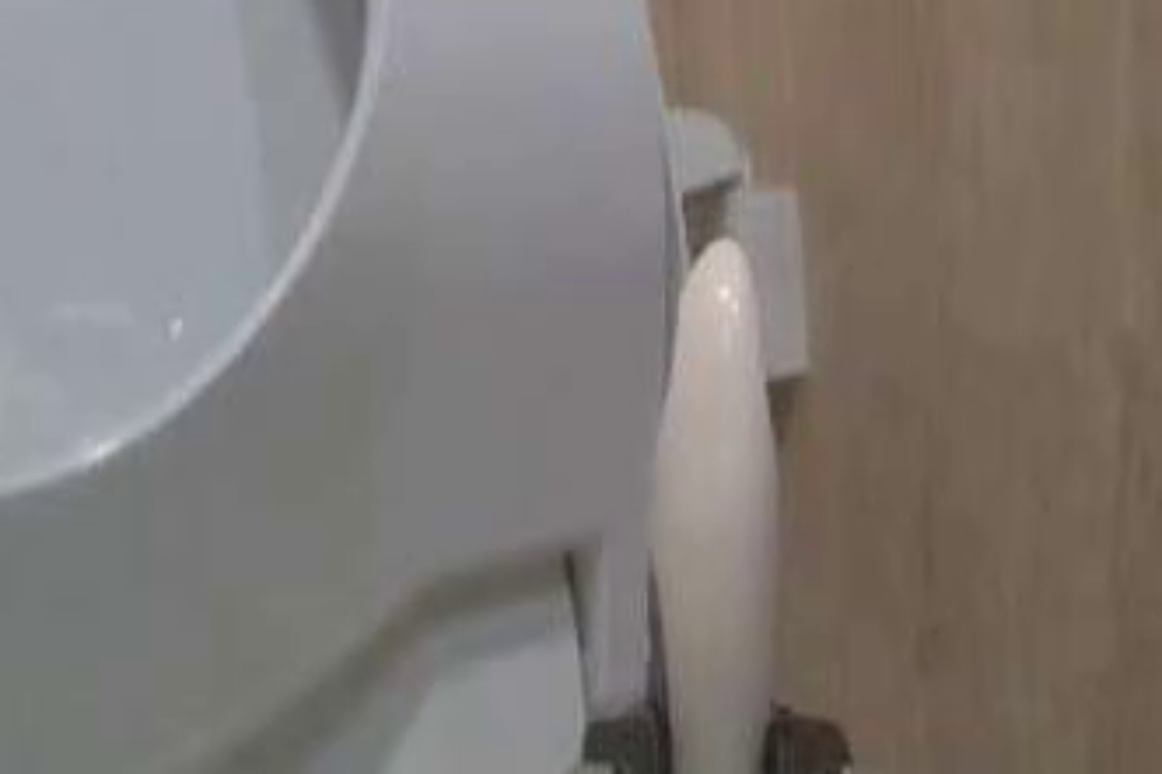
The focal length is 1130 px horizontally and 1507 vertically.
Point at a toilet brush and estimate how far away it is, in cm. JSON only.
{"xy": [719, 558], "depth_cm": 17.9}
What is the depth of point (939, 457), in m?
0.65
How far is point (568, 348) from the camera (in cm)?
30.1
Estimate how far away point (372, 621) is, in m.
0.27
